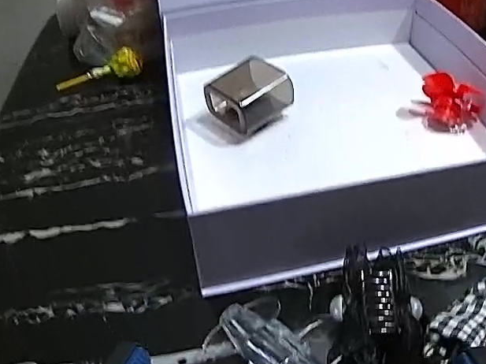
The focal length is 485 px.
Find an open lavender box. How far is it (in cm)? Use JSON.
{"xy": [380, 223], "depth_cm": 24.4}
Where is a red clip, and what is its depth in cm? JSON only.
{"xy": [450, 103], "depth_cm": 32.4}
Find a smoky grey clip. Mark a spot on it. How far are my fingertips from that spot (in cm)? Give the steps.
Where the fingertips would meet: at (296, 347), depth ≈ 13.1 cm
Smoky grey clip: at (247, 94), depth ≈ 30.4 cm
Forward = object depth − fingertip depth = 30.4 − 13.1 = 17.3 cm
Right of the fingertips ≈ -3.2 cm
Down from the fingertips ≈ -11.6 cm
Total distance = √(forward² + right² + down²) = √(17.3² + (-3.2)² + (-11.6)²) = 21.1 cm
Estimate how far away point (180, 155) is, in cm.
23.1
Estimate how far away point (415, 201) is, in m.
0.24
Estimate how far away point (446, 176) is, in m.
0.23
